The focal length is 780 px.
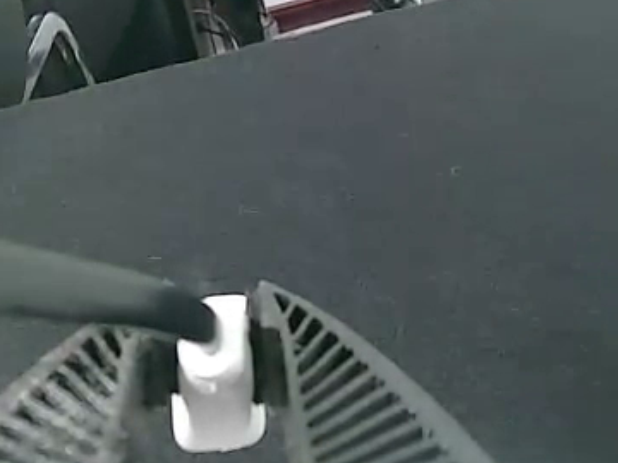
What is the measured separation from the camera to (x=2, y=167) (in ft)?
1.351

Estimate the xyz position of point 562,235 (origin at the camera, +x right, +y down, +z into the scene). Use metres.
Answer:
(0.100, 0.001, 0.317)

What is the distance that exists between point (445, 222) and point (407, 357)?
6.8 centimetres

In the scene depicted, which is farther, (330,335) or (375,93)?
(375,93)

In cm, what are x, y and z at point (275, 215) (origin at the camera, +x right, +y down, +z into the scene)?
(-1.5, -0.7, 35.1)

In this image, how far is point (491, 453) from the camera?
0.263m

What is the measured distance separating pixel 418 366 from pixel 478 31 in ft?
0.685

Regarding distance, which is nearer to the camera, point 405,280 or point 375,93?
point 405,280

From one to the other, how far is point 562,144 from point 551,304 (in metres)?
0.087

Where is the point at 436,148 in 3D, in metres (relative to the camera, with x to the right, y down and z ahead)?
(0.059, -0.039, 0.362)

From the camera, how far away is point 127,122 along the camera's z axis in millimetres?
418

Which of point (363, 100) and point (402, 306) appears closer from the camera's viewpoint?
point (402, 306)

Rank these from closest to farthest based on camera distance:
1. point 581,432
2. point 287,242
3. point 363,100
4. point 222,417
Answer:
point 222,417, point 581,432, point 287,242, point 363,100

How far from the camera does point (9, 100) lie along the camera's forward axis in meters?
0.522

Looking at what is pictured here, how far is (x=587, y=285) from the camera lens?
0.299 m

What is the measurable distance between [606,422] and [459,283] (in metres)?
0.072

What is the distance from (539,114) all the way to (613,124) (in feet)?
0.103

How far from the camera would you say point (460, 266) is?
1.034ft

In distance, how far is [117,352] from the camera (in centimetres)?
11.1

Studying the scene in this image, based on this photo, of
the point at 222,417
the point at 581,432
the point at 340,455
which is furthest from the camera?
the point at 581,432

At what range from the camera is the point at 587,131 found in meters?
0.353

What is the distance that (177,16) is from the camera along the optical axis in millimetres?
1469

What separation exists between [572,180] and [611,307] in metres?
0.065
